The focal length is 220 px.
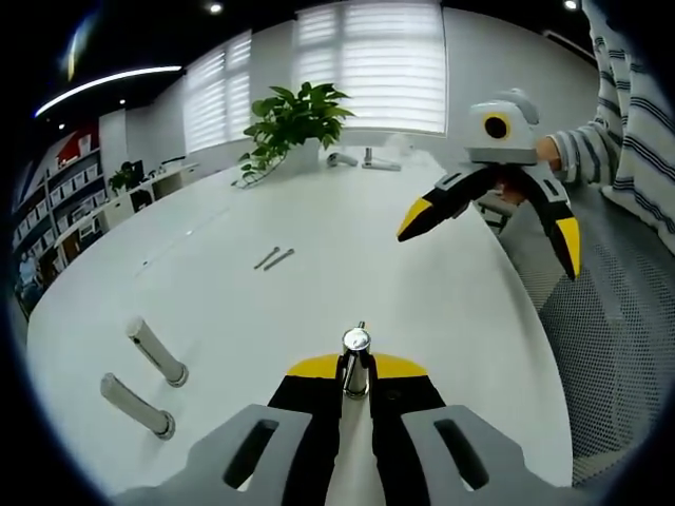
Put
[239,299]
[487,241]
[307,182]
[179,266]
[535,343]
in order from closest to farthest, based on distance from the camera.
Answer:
[535,343], [239,299], [179,266], [487,241], [307,182]

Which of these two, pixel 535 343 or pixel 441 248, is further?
pixel 441 248

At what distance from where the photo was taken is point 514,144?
0.149 metres

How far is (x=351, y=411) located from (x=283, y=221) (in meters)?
0.334

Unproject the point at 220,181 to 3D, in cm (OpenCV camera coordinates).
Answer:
(-54.6, -31.3, 76.6)

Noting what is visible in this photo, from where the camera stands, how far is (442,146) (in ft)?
6.507

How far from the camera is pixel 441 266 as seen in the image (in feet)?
0.875

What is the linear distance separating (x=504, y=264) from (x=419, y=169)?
0.693 m

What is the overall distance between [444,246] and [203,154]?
12.956 feet

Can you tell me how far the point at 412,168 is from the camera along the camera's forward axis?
34.04 inches

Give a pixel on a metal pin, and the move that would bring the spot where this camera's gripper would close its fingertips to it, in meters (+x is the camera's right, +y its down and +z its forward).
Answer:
(358, 342), offset (-0.001, -0.017, -0.012)

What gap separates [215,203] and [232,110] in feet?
9.765

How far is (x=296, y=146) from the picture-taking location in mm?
688

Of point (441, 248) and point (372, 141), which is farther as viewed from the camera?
point (372, 141)

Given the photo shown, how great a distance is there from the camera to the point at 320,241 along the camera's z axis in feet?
1.046

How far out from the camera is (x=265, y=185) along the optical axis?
2.100ft

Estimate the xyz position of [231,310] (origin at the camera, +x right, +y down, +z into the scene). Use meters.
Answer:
(-0.126, 0.054, 0.201)

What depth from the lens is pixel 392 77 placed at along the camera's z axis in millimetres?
1755
